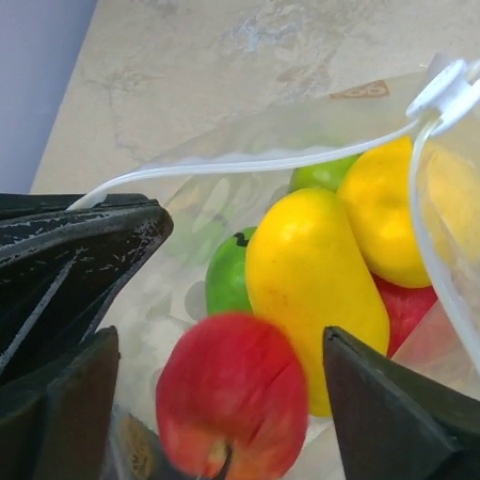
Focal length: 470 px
If the red fruit seen at (409,301) slid steadily rightward across the picture while the yellow fruit seen at (310,287) stayed put, would their side-to-side gap shrink at first?
no
Would someone who claims the red fruit seen at (409,301) lies left of the image centre be mistaken?
yes
